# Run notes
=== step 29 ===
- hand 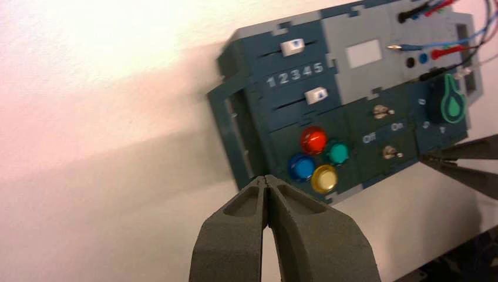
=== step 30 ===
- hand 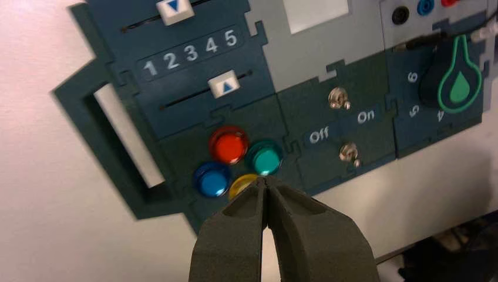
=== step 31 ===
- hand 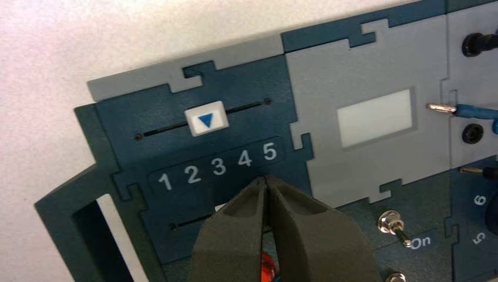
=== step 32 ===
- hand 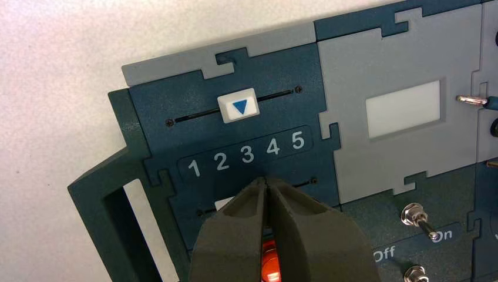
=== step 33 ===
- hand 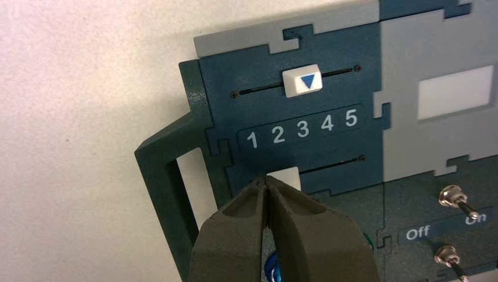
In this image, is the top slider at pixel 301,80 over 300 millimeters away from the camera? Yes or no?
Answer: No
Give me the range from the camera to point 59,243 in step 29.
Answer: 288 millimeters
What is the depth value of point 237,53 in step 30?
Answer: 184 millimeters
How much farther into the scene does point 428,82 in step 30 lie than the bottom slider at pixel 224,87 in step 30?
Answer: 43 millimeters
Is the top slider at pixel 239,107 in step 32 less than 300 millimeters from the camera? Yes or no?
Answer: Yes
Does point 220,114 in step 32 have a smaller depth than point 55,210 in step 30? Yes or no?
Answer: Yes
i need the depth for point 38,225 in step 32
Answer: 220 millimeters
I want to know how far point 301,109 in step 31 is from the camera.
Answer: 142 millimeters
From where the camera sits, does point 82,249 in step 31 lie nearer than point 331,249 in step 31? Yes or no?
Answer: No
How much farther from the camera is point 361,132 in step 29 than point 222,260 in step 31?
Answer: 236 millimeters
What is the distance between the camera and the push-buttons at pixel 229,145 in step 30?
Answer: 197 millimeters
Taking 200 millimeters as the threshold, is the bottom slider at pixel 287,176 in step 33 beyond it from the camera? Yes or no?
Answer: No
